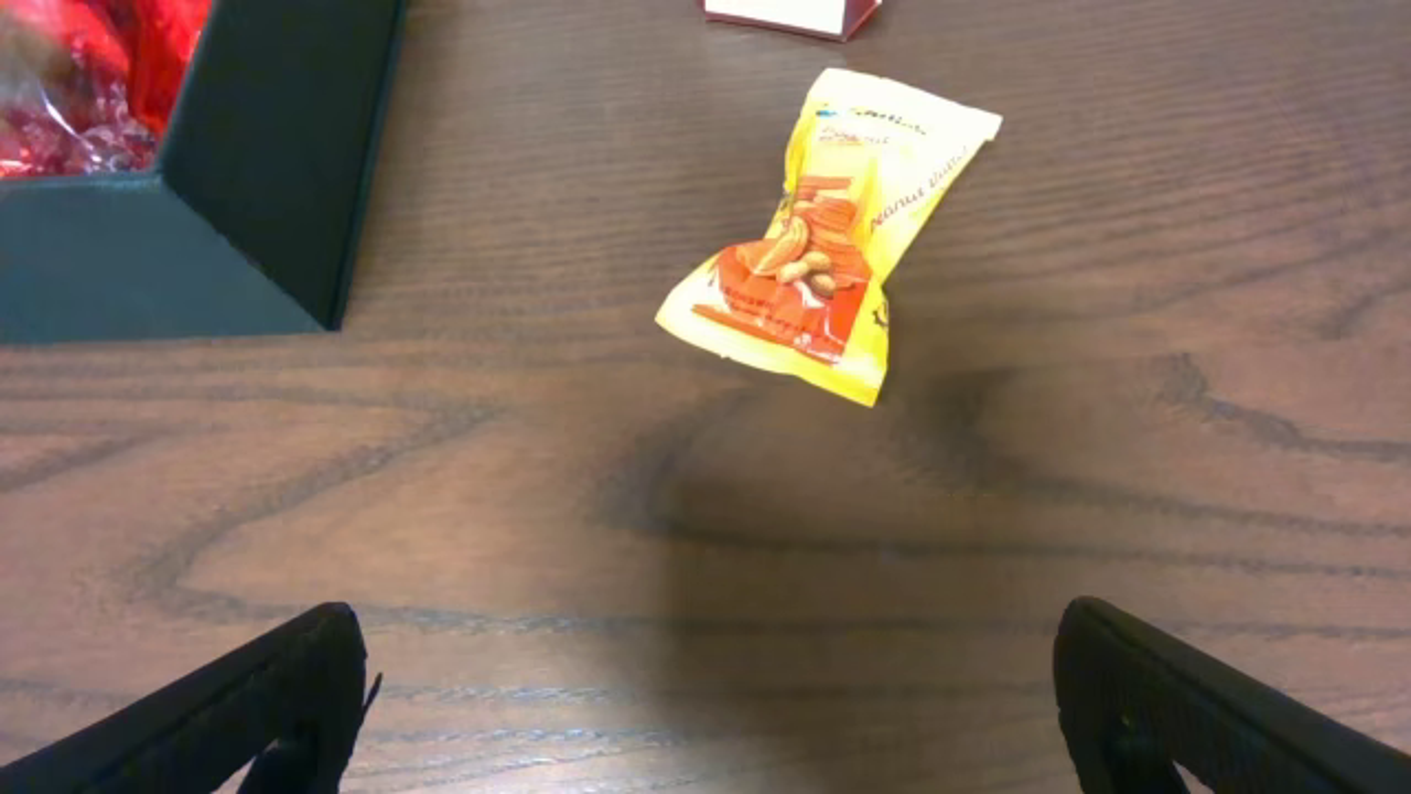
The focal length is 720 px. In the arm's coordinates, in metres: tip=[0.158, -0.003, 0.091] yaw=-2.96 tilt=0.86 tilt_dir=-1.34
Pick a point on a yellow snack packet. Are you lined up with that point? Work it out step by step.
Yellow snack packet: pixel (781, 301)
Spot straight below the gripper: (718, 687)
Offset right in the image ≈ 0.019 m
Offset up in the image ≈ 0.097 m
Image right, in the arm's axes = (cos(yaw), sin(yaw)) = (cos(-2.96), sin(-2.96)) = (-0.984, -0.181)
Image up, in the arm's axes = (-sin(yaw), cos(yaw)) = (0.181, -0.984)
Move = offset right × image right + offset up × image up = 0.019 × (-0.984, -0.181) + 0.097 × (0.181, -0.984) = (-0.001, -0.099) m
Target = tip + move = (0.158, -0.003) + (-0.001, -0.099) = (0.157, -0.102) m
Length of the move = √((-0.001)² + (-0.099)²) = 0.099 m
Lined up (within 0.02 m)? 0.099 ≥ 0.02, so no
